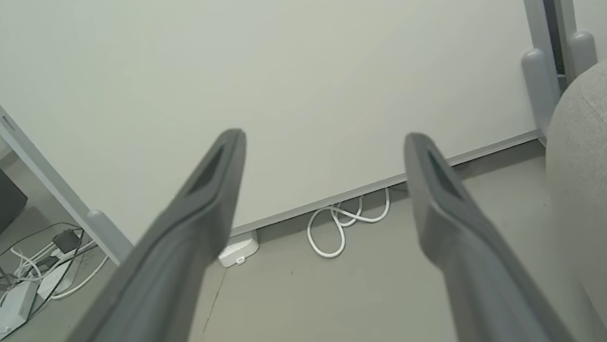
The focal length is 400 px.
What's the distance to the point at [316, 101] from the camera position? [centimeters] Number only.
73.2
Depth estimate for the point at [495, 62], please. [centimeters] Number only.
65.8
Depth estimate for the point at [247, 308], please. [centimeters] Number only.
84.6
What's the 3D distance the point at [282, 31] to the point at [247, 308]? [centimeters] Number only.
54.8
How far off is the point at [46, 196] from whoever took this picture? [centimeters] Number only.
206.0
